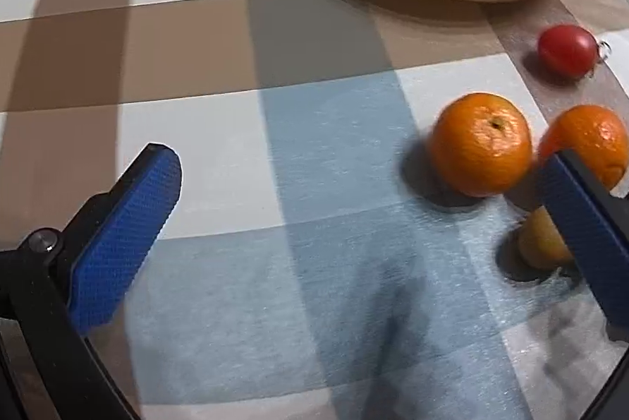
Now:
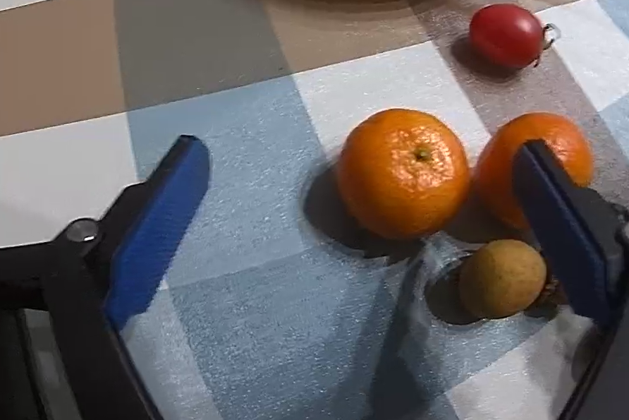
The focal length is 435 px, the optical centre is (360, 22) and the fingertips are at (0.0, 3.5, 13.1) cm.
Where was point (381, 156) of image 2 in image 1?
[467, 121]
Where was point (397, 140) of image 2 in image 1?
[479, 112]
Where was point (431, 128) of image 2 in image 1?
[504, 106]
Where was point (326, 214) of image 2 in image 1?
[417, 176]
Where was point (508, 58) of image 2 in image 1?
[567, 68]
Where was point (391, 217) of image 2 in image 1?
[471, 170]
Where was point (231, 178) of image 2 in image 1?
[343, 144]
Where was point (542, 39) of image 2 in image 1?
[597, 54]
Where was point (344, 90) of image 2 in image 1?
[435, 83]
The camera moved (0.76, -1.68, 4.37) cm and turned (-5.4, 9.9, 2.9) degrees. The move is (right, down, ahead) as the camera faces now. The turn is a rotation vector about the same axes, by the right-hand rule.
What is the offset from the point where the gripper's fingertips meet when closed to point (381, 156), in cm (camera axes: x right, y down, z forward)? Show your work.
In image 1: (467, 121)
Lens distortion: small
With the camera's turn undone = (467, 121) rotated by (5.4, -9.9, -2.9) degrees = (392, 73)
Disparity in y = 73 - 156 = -83 px
Pixels from centre = 73 - 22 = 51 px
Depth = (focal length * move down - pixels from centre * move ahead) / disparity = (435 * (-1.68) - 51 * 4.37) / (-83) = (-730.8 - 222.87) / (-83) = -953.67 / (-83) = 11.5 cm
Right of the camera: about 0.6 cm
Down from the camera: about 3.7 cm
From the fingertips = (right, down, depth) - fingertips = (0.6, 3.7, 11.5) - (0.0, 3.5, 13.1) = (0.6, 0.2, -1.6) cm
Between the fingers? yes
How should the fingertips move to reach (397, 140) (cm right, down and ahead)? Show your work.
In image 1: (479, 112)
Lens distortion: small
With the camera's turn undone = (479, 112) rotated by (5.4, -9.9, -2.9) degrees = (403, 64)
Disparity in y = 64 - 140 = -76 px
Pixels from centre = 64 - 22 = 42 px
Depth = (focal length * move down - pixels from centre * move ahead) / disparity = (435 * (-1.68) - 42 * 4.37) / (-76) = (-730.8 - 183.54) / (-76) = -914.34 / (-76) = 12.0 cm
Right of the camera: about 1.1 cm
Down from the camera: about 3.4 cm
From the fingertips = (right, down, depth) - fingertips = (1.1, 3.4, 12.0) - (0.0, 3.5, 13.1) = (1.1, -0.1, -1.1) cm
Between the fingers? yes
